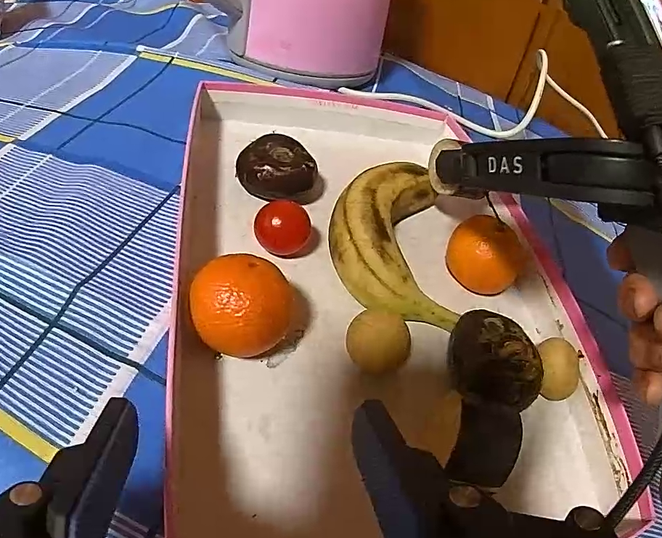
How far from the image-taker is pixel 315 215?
0.240 m

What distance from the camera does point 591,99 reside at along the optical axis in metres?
0.481

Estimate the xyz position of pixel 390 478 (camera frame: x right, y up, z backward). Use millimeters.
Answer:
(14, -44, -87)

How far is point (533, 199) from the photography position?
33.0cm

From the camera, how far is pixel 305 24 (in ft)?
1.054

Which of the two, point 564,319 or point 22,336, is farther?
point 564,319

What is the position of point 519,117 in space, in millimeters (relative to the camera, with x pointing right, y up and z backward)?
(226, 174, -469)

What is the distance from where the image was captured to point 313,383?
169 mm

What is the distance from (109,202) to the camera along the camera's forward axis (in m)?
0.213

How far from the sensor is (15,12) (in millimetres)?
432

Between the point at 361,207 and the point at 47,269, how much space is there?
149 mm

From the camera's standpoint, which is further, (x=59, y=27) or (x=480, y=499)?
(x=59, y=27)

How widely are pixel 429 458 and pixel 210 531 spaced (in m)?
0.077

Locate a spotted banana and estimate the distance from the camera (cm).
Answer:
(371, 240), 19.9 cm

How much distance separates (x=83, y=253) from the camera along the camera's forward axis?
184 millimetres

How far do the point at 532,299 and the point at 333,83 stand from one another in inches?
9.57

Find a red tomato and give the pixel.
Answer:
[282,227]

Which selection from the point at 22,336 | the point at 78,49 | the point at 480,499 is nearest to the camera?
the point at 480,499

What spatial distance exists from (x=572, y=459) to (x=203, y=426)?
166 mm

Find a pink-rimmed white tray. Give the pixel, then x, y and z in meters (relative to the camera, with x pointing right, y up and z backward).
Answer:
(175,364), at (-0.048, -0.030, -0.131)
